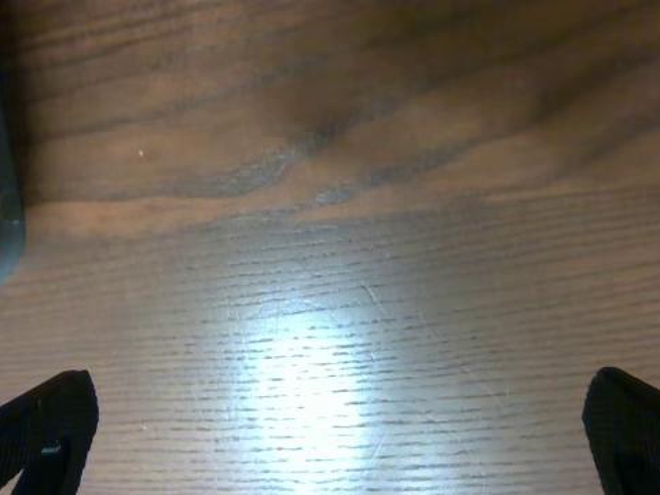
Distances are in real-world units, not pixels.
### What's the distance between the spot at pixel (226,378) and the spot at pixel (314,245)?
Roughly 0.075 meters

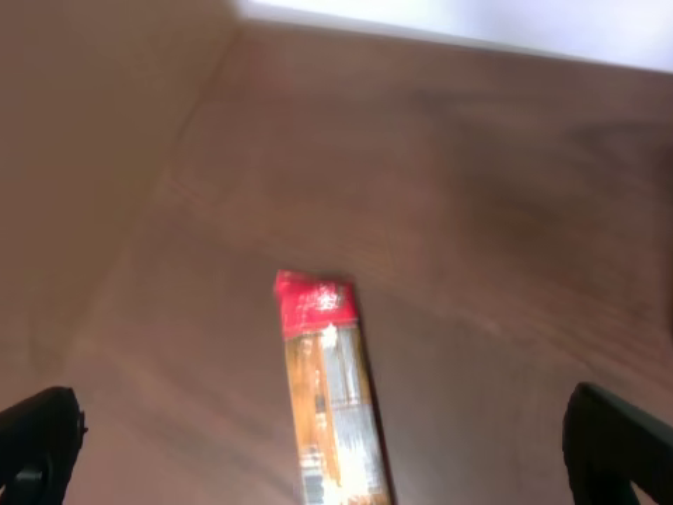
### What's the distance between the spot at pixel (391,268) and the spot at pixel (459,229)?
Roughly 0.089 meters

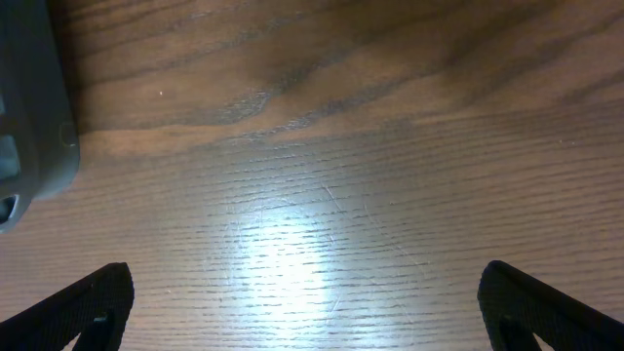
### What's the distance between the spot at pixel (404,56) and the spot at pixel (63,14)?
Roughly 0.190 meters

